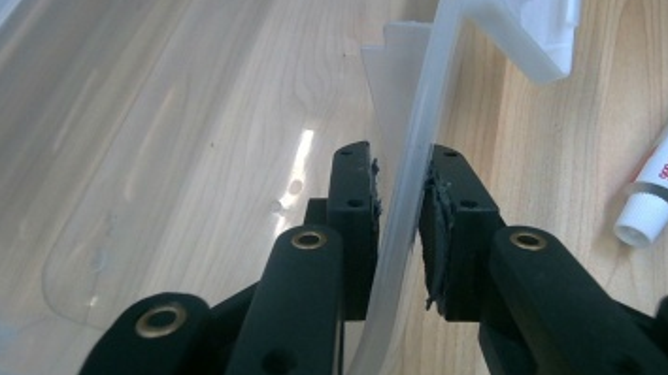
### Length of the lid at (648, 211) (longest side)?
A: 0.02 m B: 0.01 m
A

